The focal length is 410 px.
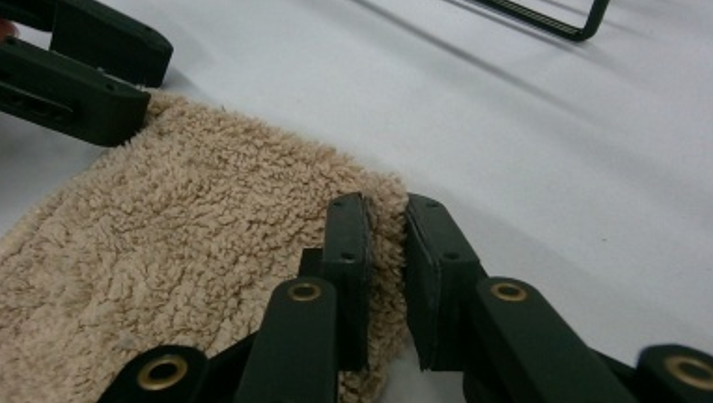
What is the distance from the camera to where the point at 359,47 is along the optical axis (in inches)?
6.33

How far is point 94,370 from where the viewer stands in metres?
0.09

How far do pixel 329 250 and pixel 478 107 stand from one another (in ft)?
0.28

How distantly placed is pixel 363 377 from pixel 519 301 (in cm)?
3.8

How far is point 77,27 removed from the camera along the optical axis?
0.490ft

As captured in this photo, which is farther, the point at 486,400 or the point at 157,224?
the point at 157,224

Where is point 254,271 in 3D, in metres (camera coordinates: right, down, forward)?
(-0.025, 0.017, 0.099)

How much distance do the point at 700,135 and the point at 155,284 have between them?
0.505ft

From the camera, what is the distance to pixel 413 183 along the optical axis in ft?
0.42

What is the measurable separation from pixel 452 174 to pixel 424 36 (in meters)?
0.06

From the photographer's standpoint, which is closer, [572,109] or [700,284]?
[700,284]

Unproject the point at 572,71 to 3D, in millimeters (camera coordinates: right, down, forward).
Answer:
(72, -43, 136)

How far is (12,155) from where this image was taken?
0.17 m

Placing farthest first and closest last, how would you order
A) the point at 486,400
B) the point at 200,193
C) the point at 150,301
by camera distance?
the point at 200,193, the point at 150,301, the point at 486,400

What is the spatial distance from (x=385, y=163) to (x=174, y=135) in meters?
0.07

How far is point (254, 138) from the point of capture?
13.0 cm

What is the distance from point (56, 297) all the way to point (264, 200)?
0.06 metres

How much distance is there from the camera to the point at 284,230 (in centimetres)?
10.5

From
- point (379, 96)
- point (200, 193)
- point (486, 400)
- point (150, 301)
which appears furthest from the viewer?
point (379, 96)

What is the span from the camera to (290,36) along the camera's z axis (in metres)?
0.17

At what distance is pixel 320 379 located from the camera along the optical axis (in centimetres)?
4.9

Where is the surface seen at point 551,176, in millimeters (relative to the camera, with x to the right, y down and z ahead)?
(57, -7, 119)

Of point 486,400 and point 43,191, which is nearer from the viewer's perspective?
point 486,400
